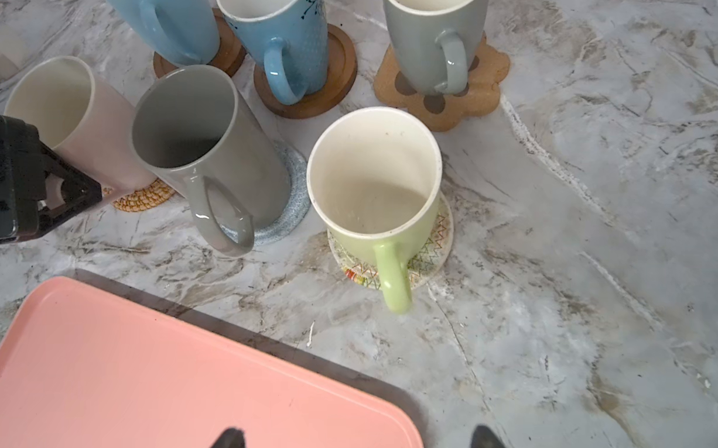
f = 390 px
From this vantage point, how far off is the point at (x=647, y=391) (millimetres)? Roughly is fine.
approximately 266 mm
What's the as-the-crow-flies distance from the point at (x=647, y=391) to the point at (x=194, y=270) (millimetres)? Roughly is fine.
approximately 362 mm
What is the distance between the camera and the point at (x=228, y=3) (millimetres)? Roughly is fine.
approximately 319 mm
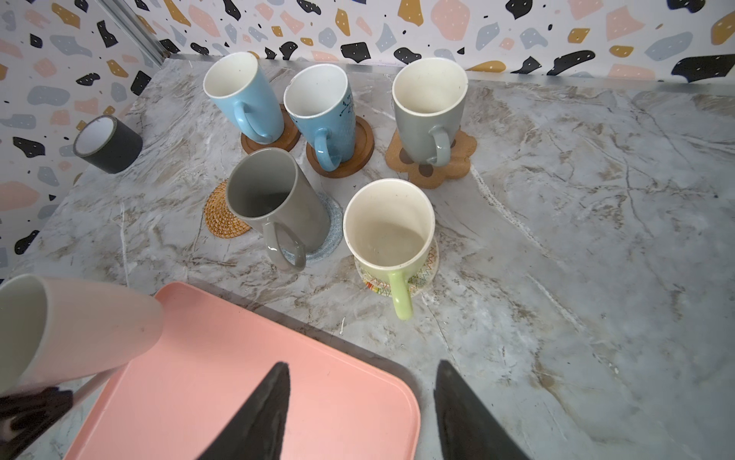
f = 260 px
From this vantage point, how far off is the point at (x=400, y=301) (millimetres)? Roughly is fine.
approximately 216 mm
What's the as-the-crow-flies distance from the point at (x=624, y=57) to the point at (x=55, y=40) (millimetres)? Roughly is fine.
approximately 982 mm
What is the distance between the camera and the point at (x=324, y=74) (millimetres)? Roughly is fine.
approximately 328 mm
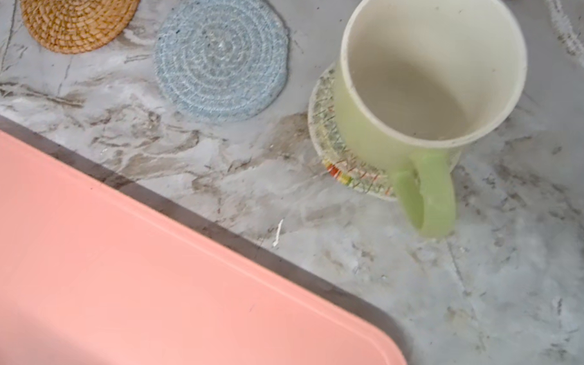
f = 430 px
From this vantage point, how far off is the point at (x=467, y=142) (millimetres)? Roughly is fine.
approximately 202 mm
What's the as-the-crow-flies distance from the point at (x=467, y=337) to the point at (x=522, y=268) (millimetres)? Roughly is fine.
approximately 55 mm
What is the distance between the camera and the point at (x=560, y=117) (millimetres)? Roughly is fine.
approximately 318 mm
